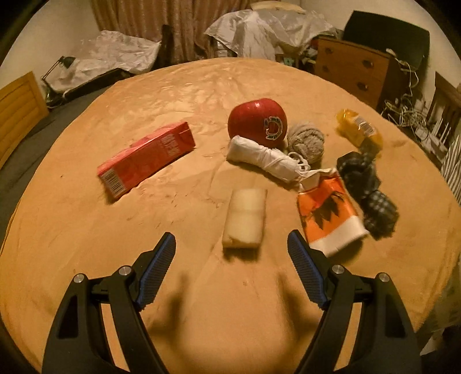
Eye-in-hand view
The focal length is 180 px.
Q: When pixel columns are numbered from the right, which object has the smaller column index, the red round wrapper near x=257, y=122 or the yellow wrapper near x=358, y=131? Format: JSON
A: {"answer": "the yellow wrapper"}
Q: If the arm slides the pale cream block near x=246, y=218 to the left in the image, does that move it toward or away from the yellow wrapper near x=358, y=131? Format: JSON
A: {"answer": "away from"}
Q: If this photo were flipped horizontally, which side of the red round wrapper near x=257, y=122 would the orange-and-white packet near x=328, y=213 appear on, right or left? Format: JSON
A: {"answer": "left"}
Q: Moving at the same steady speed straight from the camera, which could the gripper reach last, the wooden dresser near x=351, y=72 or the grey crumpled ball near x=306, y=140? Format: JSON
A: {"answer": "the wooden dresser"}
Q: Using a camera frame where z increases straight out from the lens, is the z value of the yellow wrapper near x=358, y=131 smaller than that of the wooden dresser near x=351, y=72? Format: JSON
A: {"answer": "yes"}
